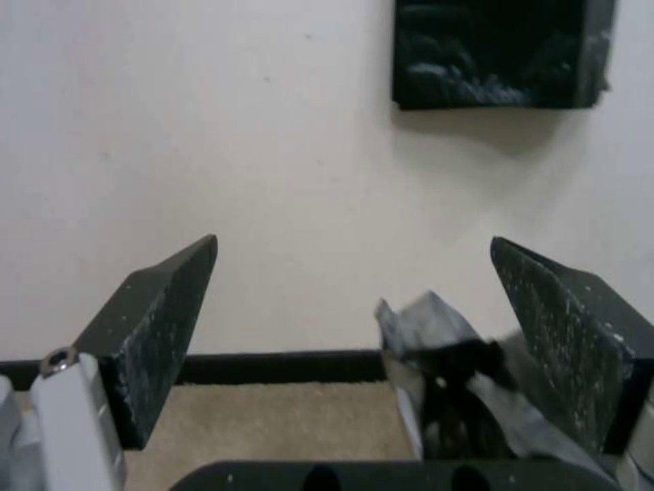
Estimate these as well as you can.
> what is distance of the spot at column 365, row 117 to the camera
18.7 inches.
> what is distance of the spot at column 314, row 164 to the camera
19.7 inches.
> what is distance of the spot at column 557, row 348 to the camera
3.7 inches.
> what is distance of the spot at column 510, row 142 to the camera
19.2 inches.
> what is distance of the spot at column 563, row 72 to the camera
15.6 inches.
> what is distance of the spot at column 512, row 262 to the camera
4.6 inches.
